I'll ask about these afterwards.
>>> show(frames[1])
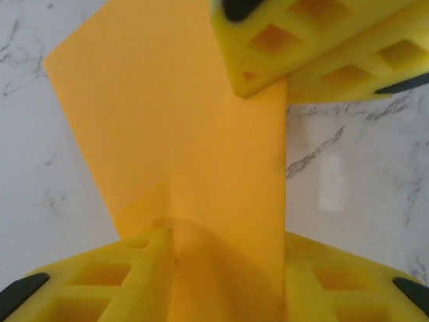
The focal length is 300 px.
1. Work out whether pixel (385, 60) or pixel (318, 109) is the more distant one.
pixel (318, 109)
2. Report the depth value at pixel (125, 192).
~11.4 cm
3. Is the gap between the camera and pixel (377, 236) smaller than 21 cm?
yes
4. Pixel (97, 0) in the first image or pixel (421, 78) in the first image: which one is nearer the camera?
pixel (421, 78) in the first image
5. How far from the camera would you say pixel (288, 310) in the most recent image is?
~7.0 cm
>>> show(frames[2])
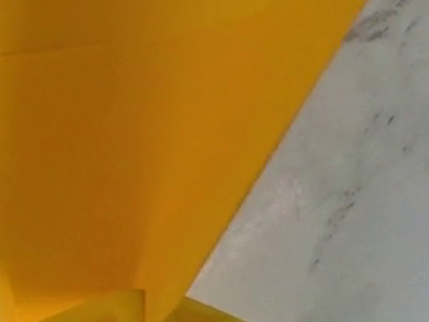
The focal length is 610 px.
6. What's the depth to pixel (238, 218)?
~10.8 cm
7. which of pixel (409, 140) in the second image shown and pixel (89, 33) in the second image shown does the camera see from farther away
pixel (409, 140) in the second image shown
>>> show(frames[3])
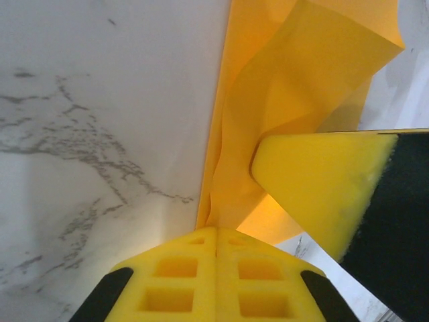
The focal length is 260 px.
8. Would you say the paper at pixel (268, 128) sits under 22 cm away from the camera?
yes
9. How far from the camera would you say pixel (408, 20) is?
~13.7 cm
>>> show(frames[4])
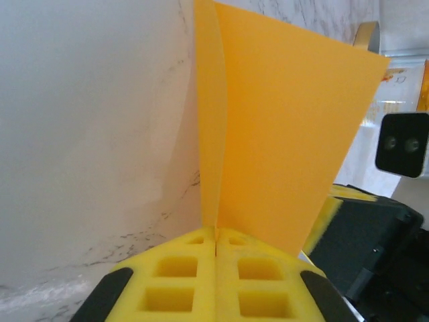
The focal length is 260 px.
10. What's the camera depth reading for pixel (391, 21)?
~58.7 cm
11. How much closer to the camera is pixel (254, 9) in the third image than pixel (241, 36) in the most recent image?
4.1 cm
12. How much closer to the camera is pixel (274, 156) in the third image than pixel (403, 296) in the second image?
4.2 cm
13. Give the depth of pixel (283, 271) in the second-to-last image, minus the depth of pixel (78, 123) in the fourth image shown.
-2.3 cm
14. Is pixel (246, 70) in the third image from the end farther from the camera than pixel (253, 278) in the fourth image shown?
yes
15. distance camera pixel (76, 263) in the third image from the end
~9.2 cm
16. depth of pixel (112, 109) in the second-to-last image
~5.9 cm
